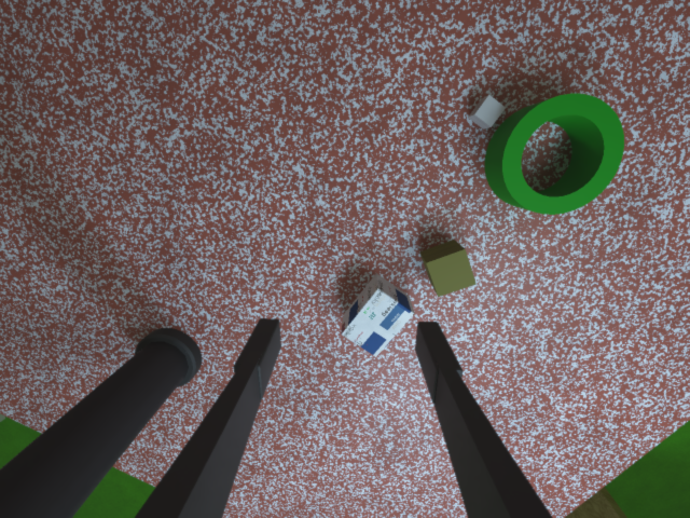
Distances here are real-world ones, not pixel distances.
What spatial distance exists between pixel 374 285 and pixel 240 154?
0.728 ft

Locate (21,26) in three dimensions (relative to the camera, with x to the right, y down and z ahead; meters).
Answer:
(-0.356, -0.256, 0.337)

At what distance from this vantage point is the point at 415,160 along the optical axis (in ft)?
1.156

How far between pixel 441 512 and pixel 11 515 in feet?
1.826

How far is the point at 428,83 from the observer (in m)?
0.329

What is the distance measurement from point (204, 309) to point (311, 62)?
339 millimetres

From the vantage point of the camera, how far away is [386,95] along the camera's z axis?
0.334m

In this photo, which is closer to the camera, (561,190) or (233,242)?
(561,190)

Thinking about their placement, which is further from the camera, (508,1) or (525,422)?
(525,422)

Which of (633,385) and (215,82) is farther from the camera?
(633,385)

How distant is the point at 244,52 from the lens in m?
0.331

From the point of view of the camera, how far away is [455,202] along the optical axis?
0.364 metres

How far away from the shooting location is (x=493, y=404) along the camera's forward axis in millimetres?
446

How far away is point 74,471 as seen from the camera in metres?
0.261

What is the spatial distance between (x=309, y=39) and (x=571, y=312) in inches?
17.80

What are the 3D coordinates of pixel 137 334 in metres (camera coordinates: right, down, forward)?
(-0.304, 0.110, 0.449)

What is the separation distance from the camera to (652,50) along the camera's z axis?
1.008 feet
